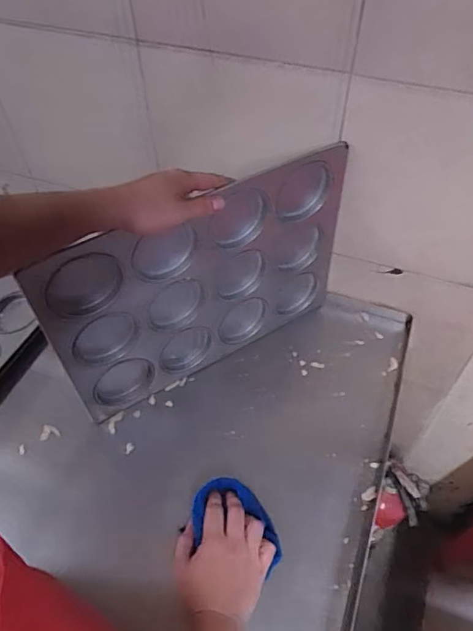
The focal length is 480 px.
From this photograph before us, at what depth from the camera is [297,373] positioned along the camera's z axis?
0.817 m

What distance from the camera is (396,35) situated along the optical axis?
21.62 inches

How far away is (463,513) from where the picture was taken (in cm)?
135.1

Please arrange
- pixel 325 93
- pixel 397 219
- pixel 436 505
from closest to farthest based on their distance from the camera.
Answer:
pixel 325 93 < pixel 397 219 < pixel 436 505

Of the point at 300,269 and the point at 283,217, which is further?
the point at 300,269

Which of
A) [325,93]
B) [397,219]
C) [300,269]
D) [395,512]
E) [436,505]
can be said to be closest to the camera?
[325,93]

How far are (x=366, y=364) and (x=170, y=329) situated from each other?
0.340 m

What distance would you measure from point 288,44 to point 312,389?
52.7 centimetres

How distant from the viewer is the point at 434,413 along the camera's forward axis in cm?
105.5

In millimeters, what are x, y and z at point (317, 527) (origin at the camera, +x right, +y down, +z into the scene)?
(112, 292, 666)

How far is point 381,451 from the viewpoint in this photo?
0.724m

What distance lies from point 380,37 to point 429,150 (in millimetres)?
152

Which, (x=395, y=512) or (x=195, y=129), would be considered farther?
(x=395, y=512)

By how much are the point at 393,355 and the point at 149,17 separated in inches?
24.69

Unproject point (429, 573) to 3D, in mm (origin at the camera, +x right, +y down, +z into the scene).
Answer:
(549, 736, 1381)

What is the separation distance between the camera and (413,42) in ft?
1.809

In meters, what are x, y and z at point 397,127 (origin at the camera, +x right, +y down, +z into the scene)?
(0.204, -0.239, 0.616)

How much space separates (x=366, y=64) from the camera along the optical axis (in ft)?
1.879

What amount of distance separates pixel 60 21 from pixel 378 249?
58.0 centimetres

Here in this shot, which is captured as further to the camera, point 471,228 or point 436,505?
point 436,505

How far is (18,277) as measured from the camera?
0.521m

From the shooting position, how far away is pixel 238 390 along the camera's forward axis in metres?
0.803

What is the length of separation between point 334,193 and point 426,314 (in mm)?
285
